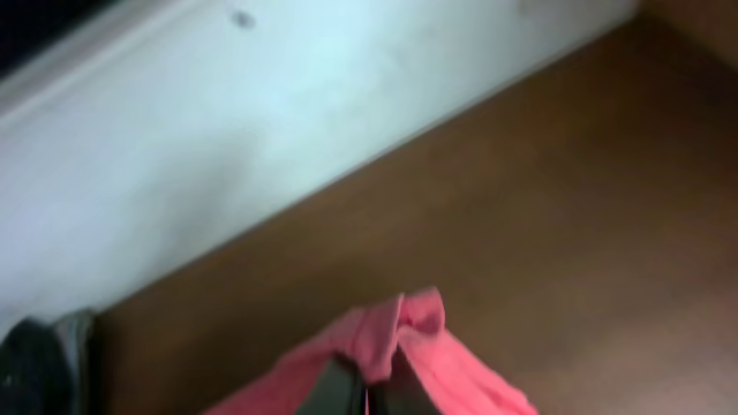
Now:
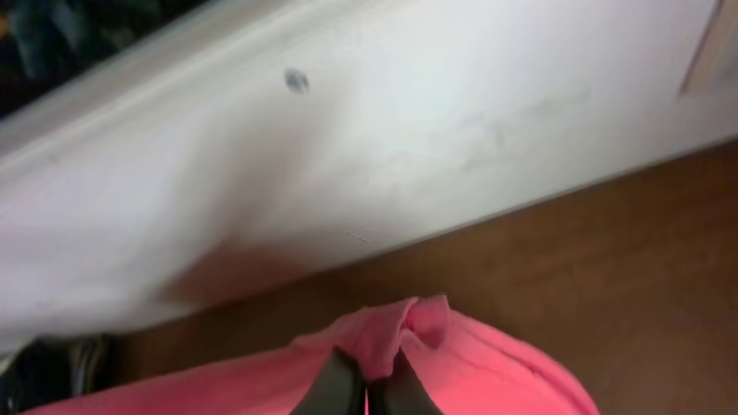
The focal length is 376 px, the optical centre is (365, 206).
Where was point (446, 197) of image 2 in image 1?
[367, 121]
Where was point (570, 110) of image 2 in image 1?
[439, 34]
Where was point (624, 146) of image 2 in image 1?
[487, 63]
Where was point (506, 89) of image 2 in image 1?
[390, 19]
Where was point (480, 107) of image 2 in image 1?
[375, 36]
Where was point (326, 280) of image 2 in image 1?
[284, 215]
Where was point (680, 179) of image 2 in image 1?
[531, 83]
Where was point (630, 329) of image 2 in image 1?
[510, 188]
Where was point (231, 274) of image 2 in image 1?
[200, 222]
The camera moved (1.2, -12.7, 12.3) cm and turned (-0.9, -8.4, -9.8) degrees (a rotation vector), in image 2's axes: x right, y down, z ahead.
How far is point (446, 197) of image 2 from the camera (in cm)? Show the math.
In image 1: (367, 121)
Lens distortion: small
Without the rotation = (367, 121) rotated by (0.9, 8.4, 9.8) degrees = (438, 120)
Shift in y = 120 - 197 = -77 px
Pixels from centre = 120 - 206 = -86 px
Depth = (focal length * move down - pixels from centre * move ahead) / shift = (376 * (-12.7) - (-86) * 12.3) / (-77) = (-4775.2 - (-1057.8)) / (-77) = -3717.4 / (-77) = 48.3 cm
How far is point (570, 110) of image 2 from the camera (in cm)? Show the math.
In image 1: (439, 34)
Lens distortion: small
Without the rotation = (439, 34) rotated by (0.9, 8.4, 9.8) degrees = (530, 39)
Shift in y = 39 - 110 = -71 px
Pixels from centre = 39 - 206 = -167 px
Depth = (focal length * move down - pixels from centre * move ahead) / shift = (376 * (-12.7) - (-167) * 12.3) / (-71) = (-4775.2 - (-2054.1)) / (-71) = -2721.1 / (-71) = 38.3 cm
